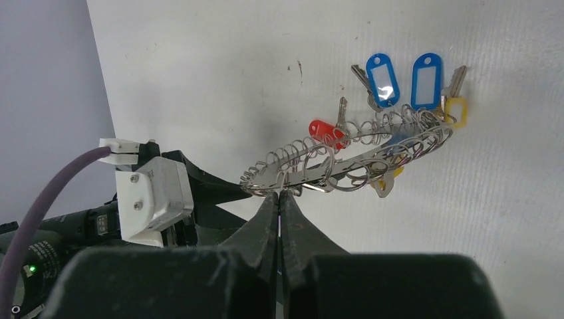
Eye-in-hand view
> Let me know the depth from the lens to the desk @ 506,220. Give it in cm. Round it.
~23 centimeters
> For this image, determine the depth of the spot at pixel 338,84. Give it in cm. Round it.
~29 centimeters
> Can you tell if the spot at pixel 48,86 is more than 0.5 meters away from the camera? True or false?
true
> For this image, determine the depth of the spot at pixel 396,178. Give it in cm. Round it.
~28 centimeters
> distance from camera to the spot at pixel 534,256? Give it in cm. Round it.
~22 centimeters
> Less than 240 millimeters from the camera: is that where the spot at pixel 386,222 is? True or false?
false
